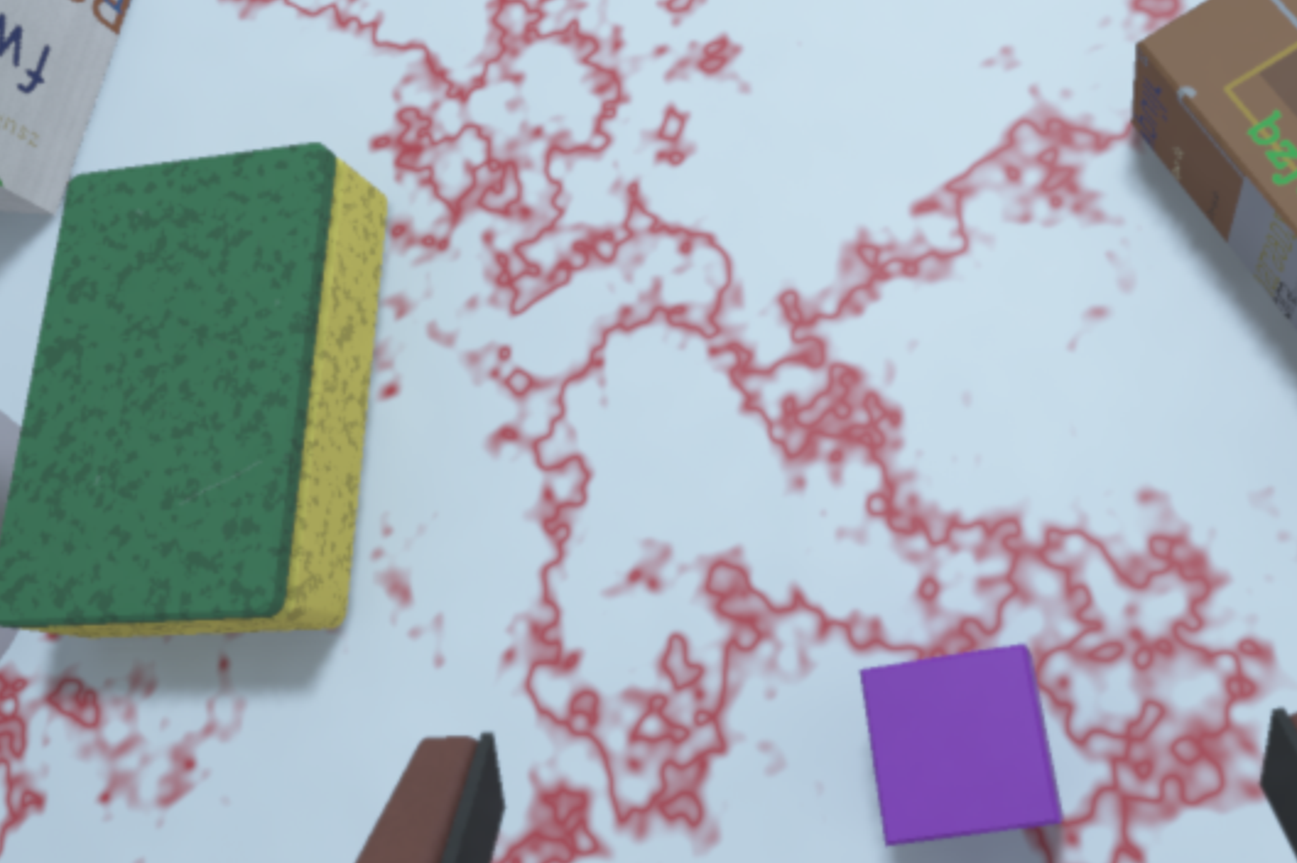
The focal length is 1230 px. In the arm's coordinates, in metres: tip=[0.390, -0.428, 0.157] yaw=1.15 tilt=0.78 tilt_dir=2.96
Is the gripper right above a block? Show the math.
Block: at (959, 746)
Spot straight below the gripper: (940, 759)
Offset right in the picture ≈ 0.004 m
Offset up in the picture ≈ 0.002 m
Picture right, in the arm's axes = (cos(yaw), sin(yaw)) = (cos(1.15), sin(1.15)) = (0.408, 0.913)
Picture up, in the arm's axes = (-sin(yaw), cos(yaw)) = (-0.913, 0.408)
Move = offset right × picture right + offset up × picture up = 0.004 × (0.408, 0.913) + 0.002 × (-0.913, 0.408) = (0.000, 0.004) m
Target = tip + move = (0.390, -0.428) + (0.000, 0.004) = (0.390, -0.424) m
Distance to move = √(0.000² + 0.004²) = 0.004 m
Lined up (within 0.02 m)? 0.004 < 0.02, so yes
